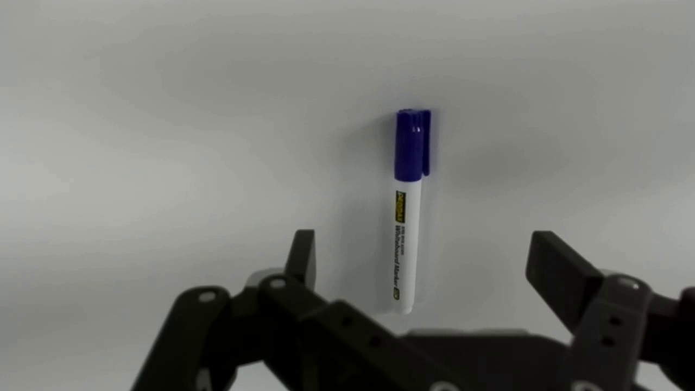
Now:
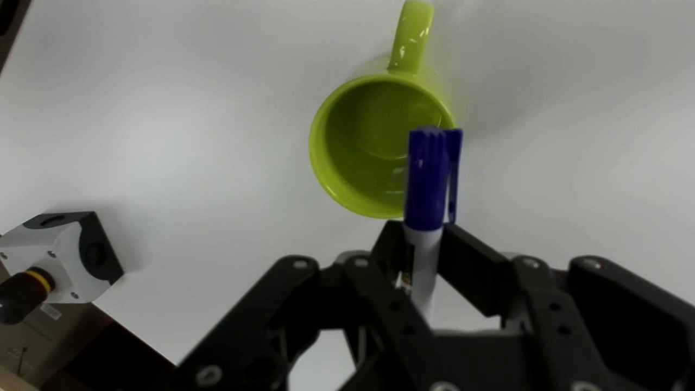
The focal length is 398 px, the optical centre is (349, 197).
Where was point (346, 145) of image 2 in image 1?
out of view
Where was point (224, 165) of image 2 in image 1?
out of view
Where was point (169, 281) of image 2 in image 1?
out of view
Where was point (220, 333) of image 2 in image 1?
on the gripper
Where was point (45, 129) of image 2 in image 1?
out of view
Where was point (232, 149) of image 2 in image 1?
out of view
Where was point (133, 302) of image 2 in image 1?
out of view
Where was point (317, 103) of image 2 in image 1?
out of view
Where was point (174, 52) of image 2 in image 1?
out of view
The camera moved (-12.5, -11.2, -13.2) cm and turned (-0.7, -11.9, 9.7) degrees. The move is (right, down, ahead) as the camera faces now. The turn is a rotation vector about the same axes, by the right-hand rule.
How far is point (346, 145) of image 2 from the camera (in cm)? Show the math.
In image 1: out of view, so can't triangulate
Depth ≈ 29.6 cm
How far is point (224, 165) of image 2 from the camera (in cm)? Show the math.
In image 1: out of view, so can't triangulate
Depth ≈ 36.1 cm
